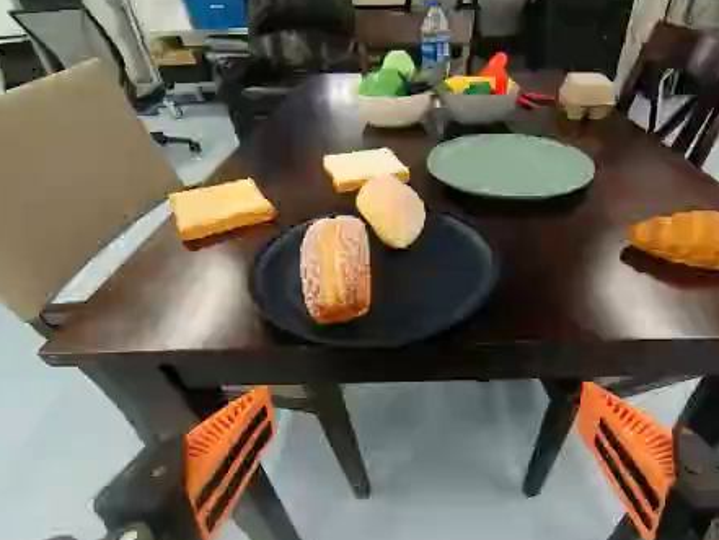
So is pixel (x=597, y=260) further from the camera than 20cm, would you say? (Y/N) Y
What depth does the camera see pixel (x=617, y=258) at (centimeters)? It's 36.9cm away.
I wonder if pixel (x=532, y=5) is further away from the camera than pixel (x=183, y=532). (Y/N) Y
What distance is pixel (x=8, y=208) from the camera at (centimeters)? Close to 65.1cm.
